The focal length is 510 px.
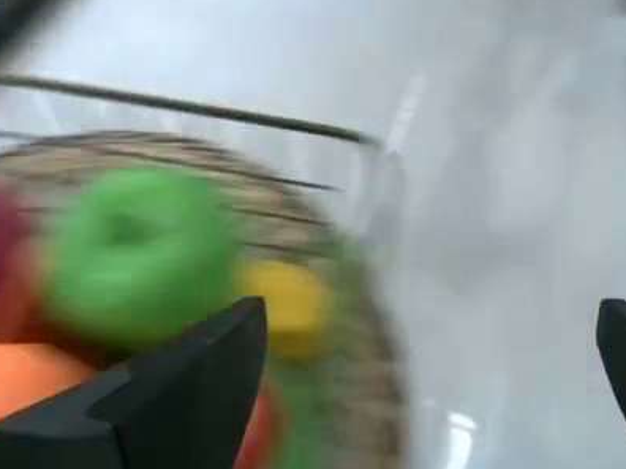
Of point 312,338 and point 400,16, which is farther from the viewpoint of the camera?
point 400,16

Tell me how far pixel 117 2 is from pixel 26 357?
345 mm

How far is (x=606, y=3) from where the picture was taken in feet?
1.36

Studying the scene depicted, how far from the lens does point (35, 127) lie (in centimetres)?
38.9

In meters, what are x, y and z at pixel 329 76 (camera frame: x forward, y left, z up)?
(0.397, -0.014, 0.122)

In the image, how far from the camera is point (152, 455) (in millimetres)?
69

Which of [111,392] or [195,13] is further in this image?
[195,13]

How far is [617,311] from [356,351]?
0.22 metres

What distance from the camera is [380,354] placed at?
299mm

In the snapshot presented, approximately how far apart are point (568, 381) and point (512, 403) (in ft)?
0.12

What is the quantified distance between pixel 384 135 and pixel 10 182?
25.3cm

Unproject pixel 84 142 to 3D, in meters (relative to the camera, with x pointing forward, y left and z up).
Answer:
(0.379, 0.155, 0.064)

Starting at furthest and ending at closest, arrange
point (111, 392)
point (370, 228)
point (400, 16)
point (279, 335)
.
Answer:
point (400, 16), point (370, 228), point (279, 335), point (111, 392)

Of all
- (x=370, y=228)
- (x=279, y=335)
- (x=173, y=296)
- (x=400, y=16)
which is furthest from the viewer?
(x=400, y=16)

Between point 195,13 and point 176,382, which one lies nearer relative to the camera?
point 176,382

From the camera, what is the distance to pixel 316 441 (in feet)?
0.93

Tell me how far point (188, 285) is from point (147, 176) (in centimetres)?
5.2

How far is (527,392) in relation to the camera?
0.940ft

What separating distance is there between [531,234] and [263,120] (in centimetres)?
20.8

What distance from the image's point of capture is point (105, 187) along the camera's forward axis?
0.23 meters

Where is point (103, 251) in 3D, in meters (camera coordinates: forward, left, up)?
(0.212, 0.080, -0.007)

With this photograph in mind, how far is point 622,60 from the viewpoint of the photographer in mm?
388

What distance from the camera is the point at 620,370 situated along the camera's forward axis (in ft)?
0.30
